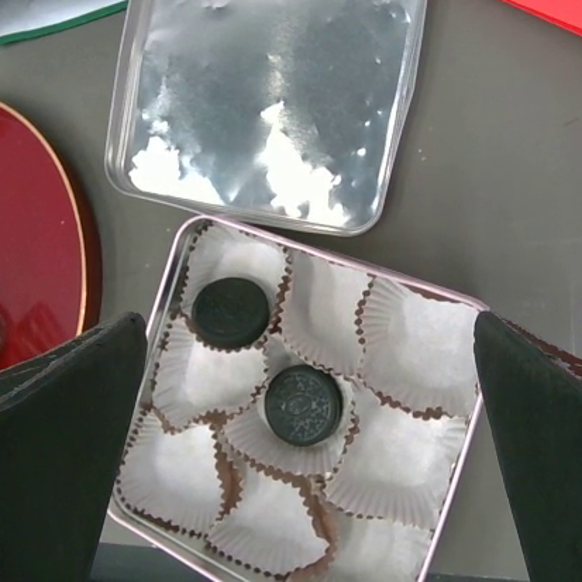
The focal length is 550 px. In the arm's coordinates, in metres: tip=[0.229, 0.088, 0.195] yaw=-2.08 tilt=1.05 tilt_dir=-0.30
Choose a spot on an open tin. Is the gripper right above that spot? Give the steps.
Open tin: at (400, 462)
Going straight down, the gripper lands at: (407, 325)
Error right in the image ≈ -0.007 m
Error up in the image ≈ -0.075 m
Image right, in the arm's axes = (cos(yaw), sin(yaw)) = (cos(-2.08), sin(-2.08)) = (-0.487, -0.873)
Image up, in the arm's axes = (-sin(yaw), cos(yaw)) = (0.873, -0.487)
Move = error right × image right + error up × image up = -0.007 × (-0.487, -0.873) + (-0.075) × (0.873, -0.487) = (-0.062, 0.043) m
New position = tip + move = (0.229, 0.088) + (-0.062, 0.043) = (0.167, 0.131) m
Distance to move = √((-0.062)² + 0.043²) = 0.075 m
Lined up (within 0.02 m)? 0.075 ≥ 0.02, so no
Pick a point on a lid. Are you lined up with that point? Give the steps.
Lid: at (274, 68)
Going straight down, the gripper lands at: (407, 325)
Error right in the image ≈ -0.081 m
Error up in the image ≈ 0.157 m
Image right, in the arm's axes = (cos(yaw), sin(yaw)) = (cos(-2.08), sin(-2.08)) = (-0.487, -0.873)
Image up, in the arm's axes = (-sin(yaw), cos(yaw)) = (0.873, -0.487)
Move = error right × image right + error up × image up = -0.081 × (-0.487, -0.873) + 0.157 × (0.873, -0.487) = (0.177, -0.006) m
New position = tip + move = (0.229, 0.088) + (0.177, -0.006) = (0.406, 0.082) m
Distance to move = √(0.177² + (-0.006)²) = 0.177 m
Lined up (within 0.02 m)? 0.177 ≥ 0.02, so no
